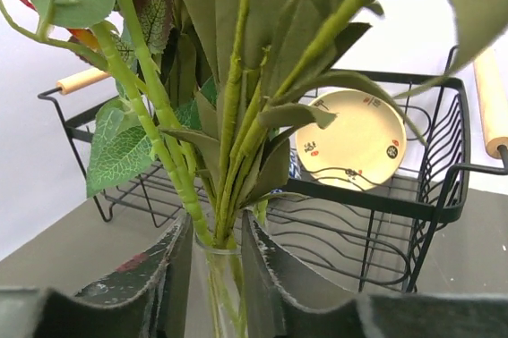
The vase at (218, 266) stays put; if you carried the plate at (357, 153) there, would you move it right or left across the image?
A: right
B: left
B
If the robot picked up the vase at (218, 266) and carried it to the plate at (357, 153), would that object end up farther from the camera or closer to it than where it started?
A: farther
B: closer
A
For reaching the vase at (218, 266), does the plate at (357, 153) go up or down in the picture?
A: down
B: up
A
